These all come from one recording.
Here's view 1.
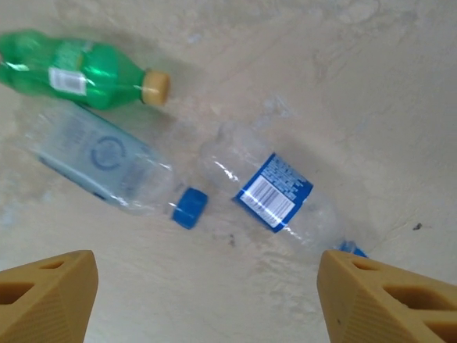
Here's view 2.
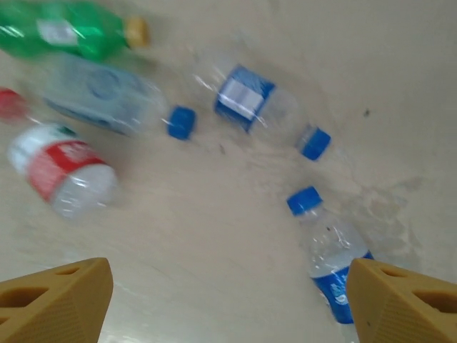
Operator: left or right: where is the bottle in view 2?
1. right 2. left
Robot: 1.
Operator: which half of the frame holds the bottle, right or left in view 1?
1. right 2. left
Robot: 2.
